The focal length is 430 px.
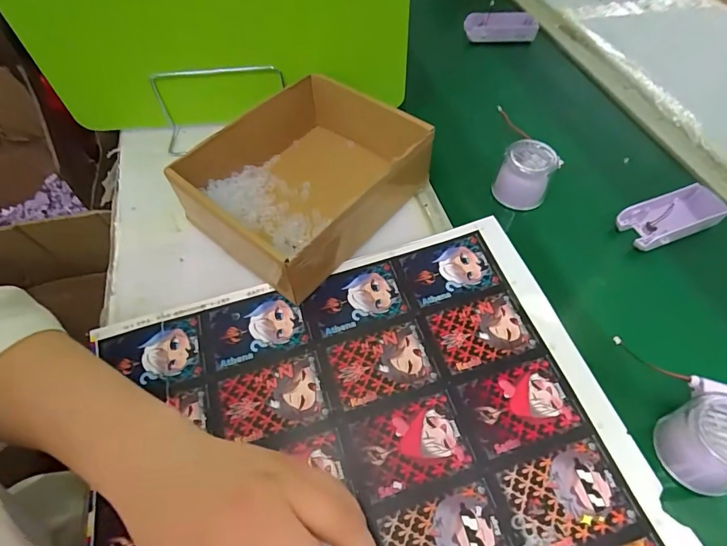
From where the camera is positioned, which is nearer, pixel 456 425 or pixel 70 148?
pixel 456 425

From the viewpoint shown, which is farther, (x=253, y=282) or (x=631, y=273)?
(x=631, y=273)

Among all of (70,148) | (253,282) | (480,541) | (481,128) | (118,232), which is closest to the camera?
(480,541)

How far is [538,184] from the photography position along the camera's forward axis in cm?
46.3

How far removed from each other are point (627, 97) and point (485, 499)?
23.31 inches

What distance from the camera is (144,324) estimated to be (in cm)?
38.7

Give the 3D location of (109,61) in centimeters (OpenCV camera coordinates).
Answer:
(-28.3, -23.5, 47.5)

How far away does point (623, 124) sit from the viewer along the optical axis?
0.58 meters

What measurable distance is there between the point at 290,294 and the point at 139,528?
0.21 meters

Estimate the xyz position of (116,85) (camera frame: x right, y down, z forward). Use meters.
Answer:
(-0.287, -0.219, 0.497)

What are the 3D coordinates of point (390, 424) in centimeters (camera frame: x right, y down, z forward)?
(2.1, 11.7, 33.6)

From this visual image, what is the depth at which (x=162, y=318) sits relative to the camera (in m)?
0.39

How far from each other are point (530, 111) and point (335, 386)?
489 millimetres

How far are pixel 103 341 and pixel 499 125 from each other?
0.54 metres

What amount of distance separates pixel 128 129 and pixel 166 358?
0.33 meters

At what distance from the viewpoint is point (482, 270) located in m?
0.41

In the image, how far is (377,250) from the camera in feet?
1.42

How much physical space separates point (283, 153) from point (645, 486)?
1.547 ft

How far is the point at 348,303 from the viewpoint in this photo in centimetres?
39.9

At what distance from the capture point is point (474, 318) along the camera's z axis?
385 mm

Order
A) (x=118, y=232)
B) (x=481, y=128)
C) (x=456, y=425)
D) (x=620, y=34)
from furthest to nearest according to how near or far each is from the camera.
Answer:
(x=620, y=34)
(x=481, y=128)
(x=118, y=232)
(x=456, y=425)

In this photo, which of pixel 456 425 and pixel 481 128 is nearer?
pixel 456 425

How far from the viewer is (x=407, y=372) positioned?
14.11 inches
